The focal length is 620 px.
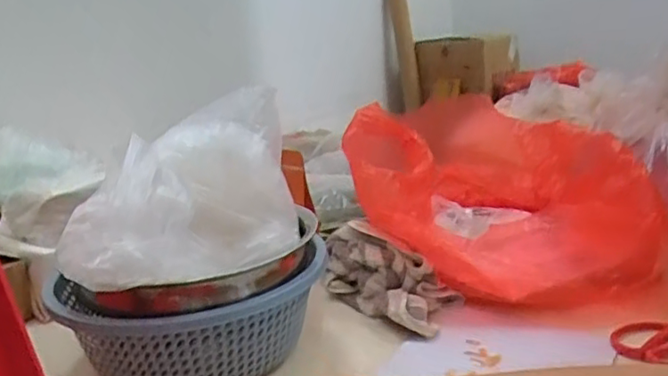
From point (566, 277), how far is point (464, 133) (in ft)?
1.290

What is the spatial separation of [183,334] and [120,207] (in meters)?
0.140

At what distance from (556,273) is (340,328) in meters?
0.291

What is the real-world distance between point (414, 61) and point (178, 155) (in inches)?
72.66

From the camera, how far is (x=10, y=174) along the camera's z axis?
987 mm

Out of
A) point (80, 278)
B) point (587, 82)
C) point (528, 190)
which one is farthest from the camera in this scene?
point (587, 82)

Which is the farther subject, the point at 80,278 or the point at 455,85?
the point at 455,85

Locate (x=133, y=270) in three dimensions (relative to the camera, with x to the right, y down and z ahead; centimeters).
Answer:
(-18.3, 7.5, 56.7)

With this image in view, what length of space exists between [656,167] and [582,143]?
0.397 metres

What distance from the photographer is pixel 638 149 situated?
127.5 centimetres

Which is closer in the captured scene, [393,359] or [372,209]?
[393,359]

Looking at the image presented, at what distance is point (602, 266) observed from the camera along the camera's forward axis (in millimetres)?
793

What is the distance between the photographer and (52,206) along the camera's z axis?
884mm

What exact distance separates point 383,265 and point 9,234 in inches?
21.76

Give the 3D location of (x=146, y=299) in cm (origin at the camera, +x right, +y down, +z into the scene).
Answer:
(-18.5, 11.0, 61.4)

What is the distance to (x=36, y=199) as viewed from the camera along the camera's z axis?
2.928 feet

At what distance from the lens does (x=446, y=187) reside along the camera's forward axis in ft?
3.485

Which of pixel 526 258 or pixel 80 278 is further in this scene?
pixel 526 258

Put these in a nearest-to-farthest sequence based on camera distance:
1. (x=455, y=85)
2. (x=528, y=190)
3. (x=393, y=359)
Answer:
(x=393, y=359), (x=528, y=190), (x=455, y=85)

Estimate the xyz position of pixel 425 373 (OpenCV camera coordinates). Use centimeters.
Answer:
(10.1, 20.6, 68.8)

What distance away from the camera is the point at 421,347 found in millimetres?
713

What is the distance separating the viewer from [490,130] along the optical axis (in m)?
1.077

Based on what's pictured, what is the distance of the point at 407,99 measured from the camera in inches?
102.55
